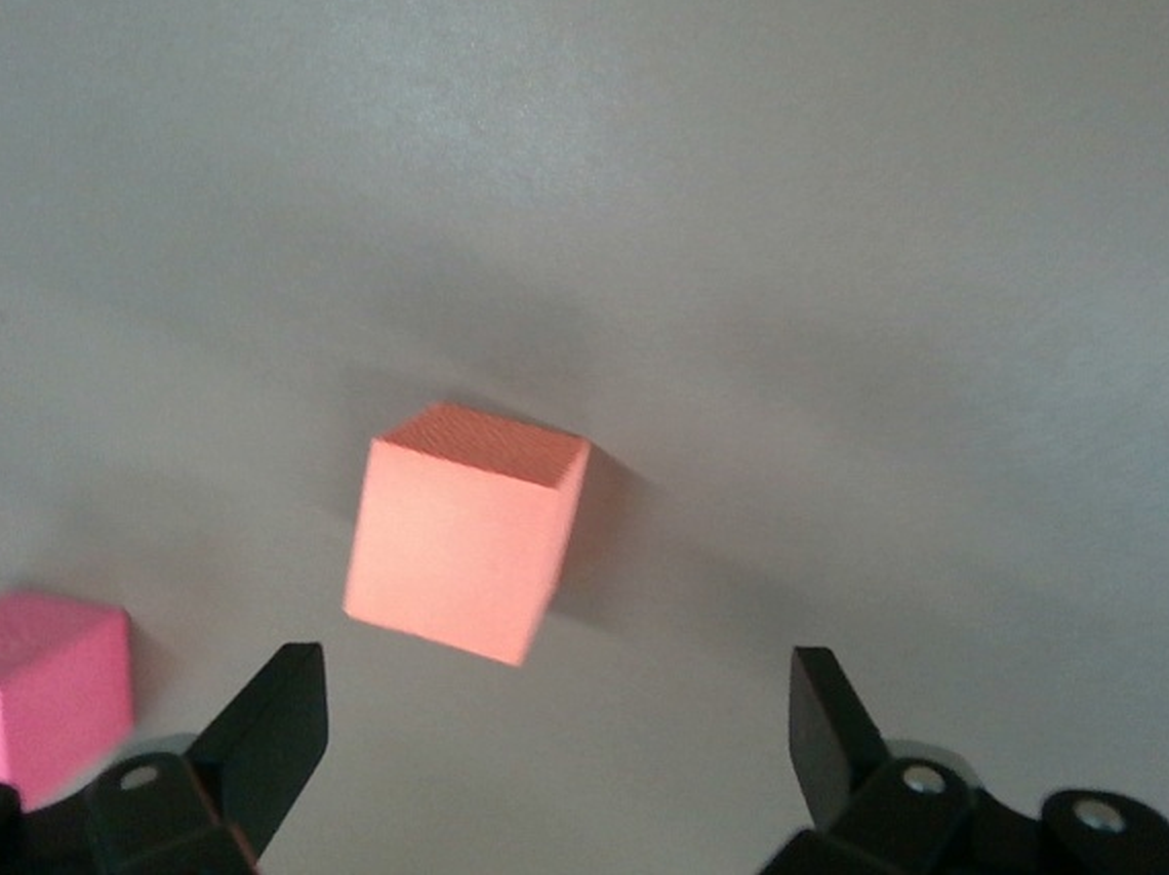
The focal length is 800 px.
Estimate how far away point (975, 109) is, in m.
0.256
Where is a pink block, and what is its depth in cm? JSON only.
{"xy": [470, 490], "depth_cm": 24.4}
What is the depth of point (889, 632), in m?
0.294
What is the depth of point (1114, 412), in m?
0.267
